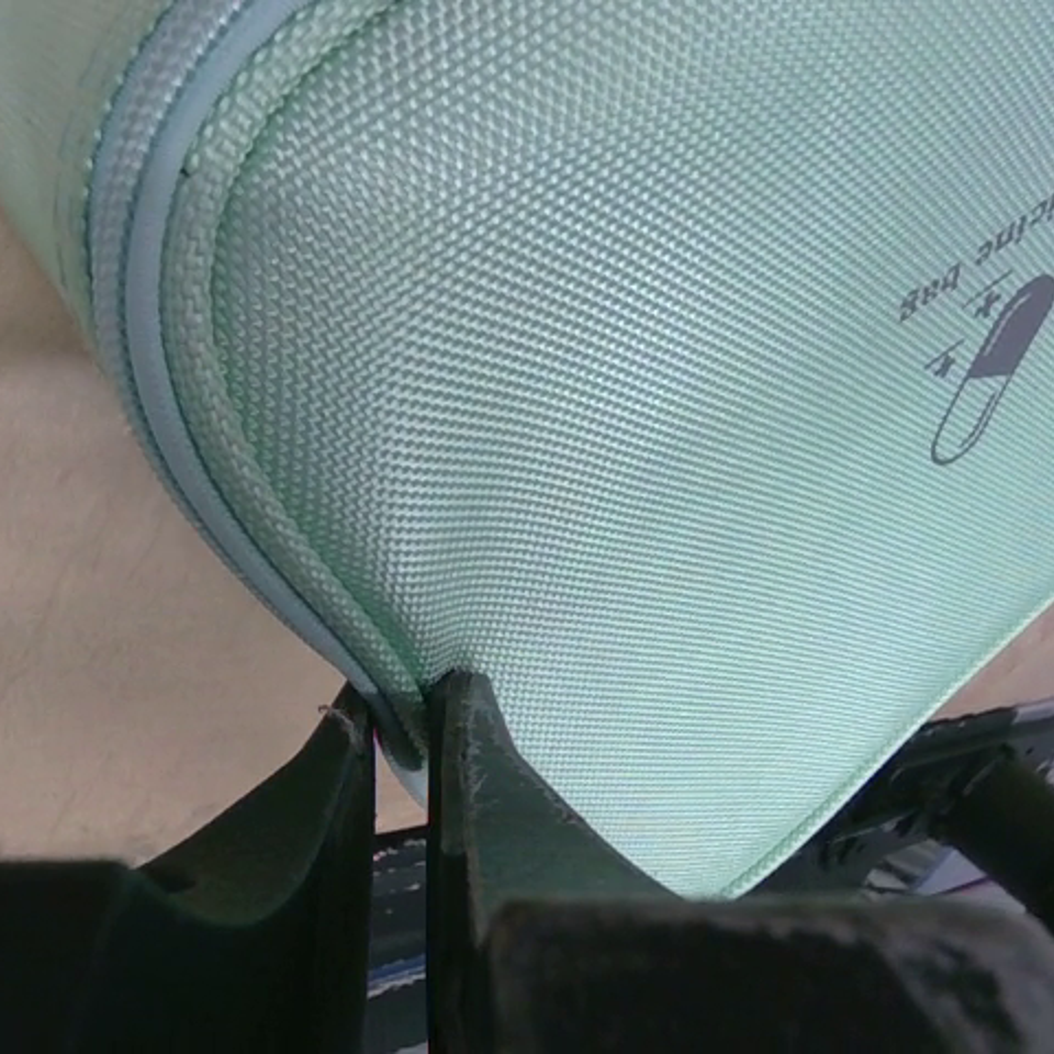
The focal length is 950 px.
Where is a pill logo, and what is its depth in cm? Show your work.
Position in the image: (1019, 319)
Edge pixels: (933, 461), (1034, 276)
Size in the image = √((1034 − 933)² + (461 − 276)²) = 211 px
True size ≈ 3.8 cm
Depth = focal length × true size / size in the image = 950 × 3.8 / 211 = 17.1 cm
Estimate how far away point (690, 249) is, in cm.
12.9
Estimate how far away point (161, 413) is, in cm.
10.6
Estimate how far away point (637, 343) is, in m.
0.132
